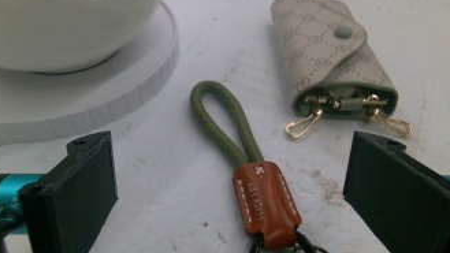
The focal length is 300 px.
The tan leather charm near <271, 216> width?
Around 2.3cm, I'd say.
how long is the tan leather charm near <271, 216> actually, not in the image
I make the tan leather charm near <271, 216> about 3.9cm.
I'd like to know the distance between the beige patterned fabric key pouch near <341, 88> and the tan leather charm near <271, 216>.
9.3cm
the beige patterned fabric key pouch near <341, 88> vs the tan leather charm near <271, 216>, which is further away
The beige patterned fabric key pouch is further.
